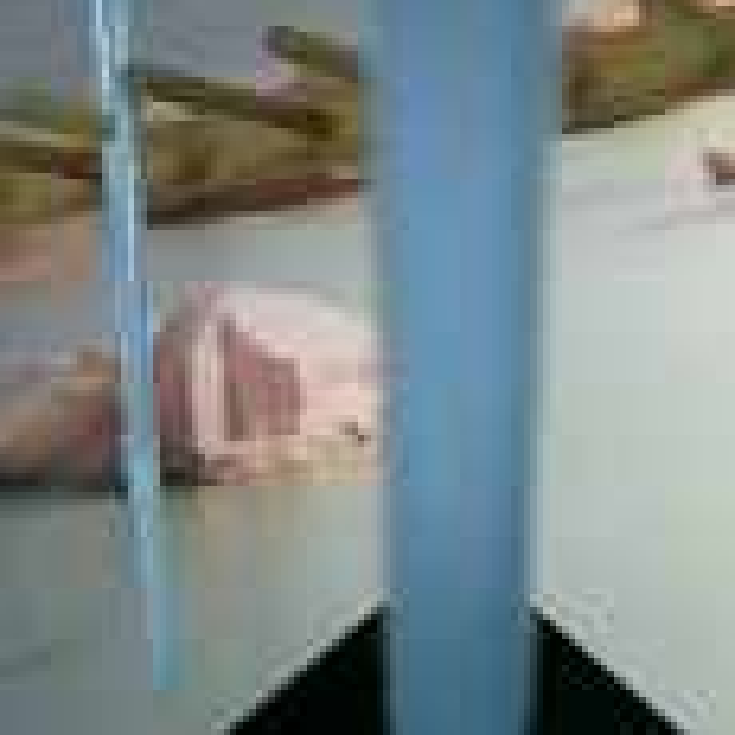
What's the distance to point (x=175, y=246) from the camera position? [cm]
41.8 cm
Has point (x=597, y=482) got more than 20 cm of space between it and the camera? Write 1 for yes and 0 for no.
1
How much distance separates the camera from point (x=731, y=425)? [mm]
337 mm
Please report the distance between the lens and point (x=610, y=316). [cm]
35.3 cm
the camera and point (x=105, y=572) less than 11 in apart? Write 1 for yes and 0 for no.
0
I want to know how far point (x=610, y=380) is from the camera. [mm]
352 mm
